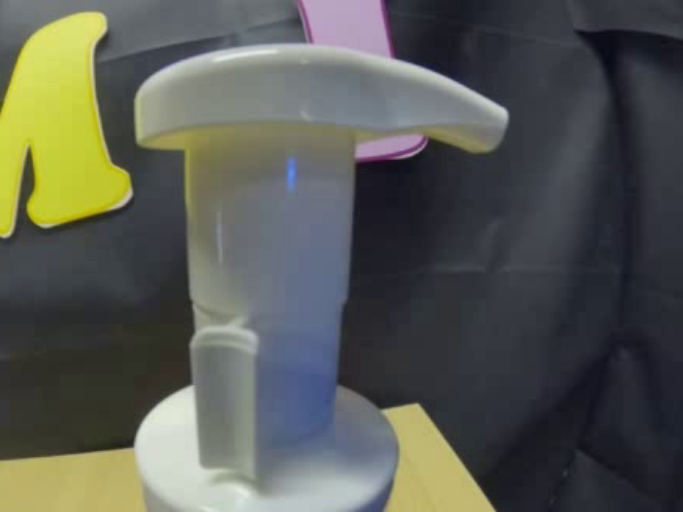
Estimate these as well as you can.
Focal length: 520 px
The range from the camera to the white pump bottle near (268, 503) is 65mm.
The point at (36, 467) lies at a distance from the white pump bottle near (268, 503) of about 770mm.
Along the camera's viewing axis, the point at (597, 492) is 849mm out.
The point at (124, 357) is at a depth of 632mm.
